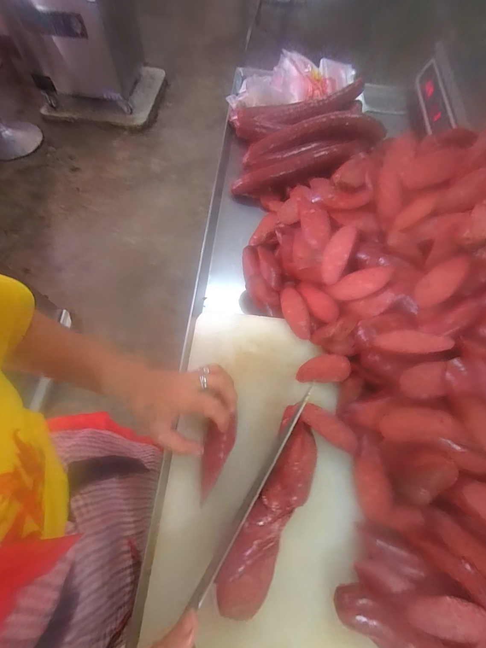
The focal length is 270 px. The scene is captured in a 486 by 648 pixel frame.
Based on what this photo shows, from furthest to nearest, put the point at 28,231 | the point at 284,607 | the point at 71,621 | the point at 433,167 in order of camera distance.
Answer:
the point at 28,231 → the point at 433,167 → the point at 284,607 → the point at 71,621

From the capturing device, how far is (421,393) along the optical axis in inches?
12.56

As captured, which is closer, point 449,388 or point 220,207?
point 449,388

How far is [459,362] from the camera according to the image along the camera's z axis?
0.308 m

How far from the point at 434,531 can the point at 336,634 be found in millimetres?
143

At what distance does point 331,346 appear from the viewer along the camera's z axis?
0.380 metres

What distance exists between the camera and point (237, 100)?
646mm

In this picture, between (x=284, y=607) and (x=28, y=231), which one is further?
(x=28, y=231)

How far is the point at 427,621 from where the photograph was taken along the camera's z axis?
268mm

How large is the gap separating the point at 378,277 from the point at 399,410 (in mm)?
171

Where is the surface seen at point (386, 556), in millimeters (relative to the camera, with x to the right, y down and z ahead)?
(155, 251, 295)

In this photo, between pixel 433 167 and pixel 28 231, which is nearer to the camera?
pixel 433 167

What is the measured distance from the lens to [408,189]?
38.9 cm

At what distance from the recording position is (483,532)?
26.7 cm

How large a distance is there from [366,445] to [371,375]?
0.089m

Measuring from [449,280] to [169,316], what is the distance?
116.3 centimetres

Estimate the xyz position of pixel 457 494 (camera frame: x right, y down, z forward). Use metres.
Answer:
(0.222, 0.176, 0.284)

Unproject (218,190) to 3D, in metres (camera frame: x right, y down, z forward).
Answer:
(-0.051, -0.273, 0.558)

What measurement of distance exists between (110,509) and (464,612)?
391 mm

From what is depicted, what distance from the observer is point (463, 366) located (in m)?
0.305

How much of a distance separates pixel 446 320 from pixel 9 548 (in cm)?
44.3

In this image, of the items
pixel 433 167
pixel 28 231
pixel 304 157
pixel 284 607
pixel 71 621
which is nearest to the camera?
pixel 71 621

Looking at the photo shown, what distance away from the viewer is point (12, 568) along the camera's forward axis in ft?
0.563
